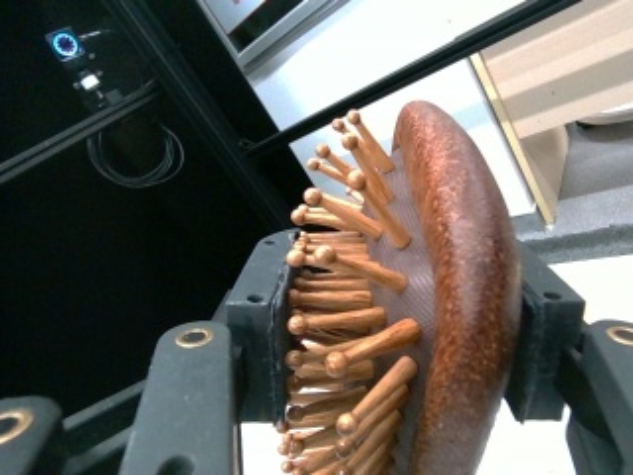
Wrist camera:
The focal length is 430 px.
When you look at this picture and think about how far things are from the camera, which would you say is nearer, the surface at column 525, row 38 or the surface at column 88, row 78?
surface at column 525, row 38
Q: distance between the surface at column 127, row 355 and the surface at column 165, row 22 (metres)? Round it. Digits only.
1.0
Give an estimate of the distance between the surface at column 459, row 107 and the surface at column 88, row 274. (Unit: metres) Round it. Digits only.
1.2
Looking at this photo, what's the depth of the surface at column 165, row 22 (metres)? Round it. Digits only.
1.3
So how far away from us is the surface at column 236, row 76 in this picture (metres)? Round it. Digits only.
1.3
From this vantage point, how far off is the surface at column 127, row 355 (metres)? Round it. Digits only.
1.3
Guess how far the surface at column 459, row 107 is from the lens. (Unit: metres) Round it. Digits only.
1.3
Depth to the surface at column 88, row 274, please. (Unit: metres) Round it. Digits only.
1.2
